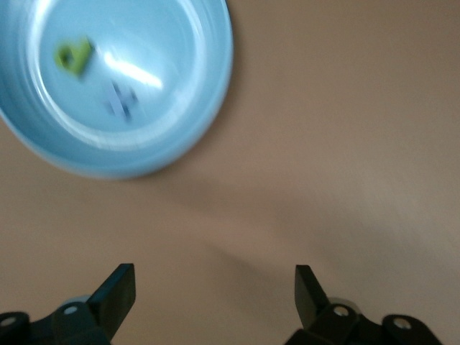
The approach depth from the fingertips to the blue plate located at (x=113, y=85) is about 8.0 cm.
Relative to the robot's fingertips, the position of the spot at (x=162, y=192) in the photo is higher.
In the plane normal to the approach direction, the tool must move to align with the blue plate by 8.9 cm left and 13.1 cm up.
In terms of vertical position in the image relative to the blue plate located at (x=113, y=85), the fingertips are further down.
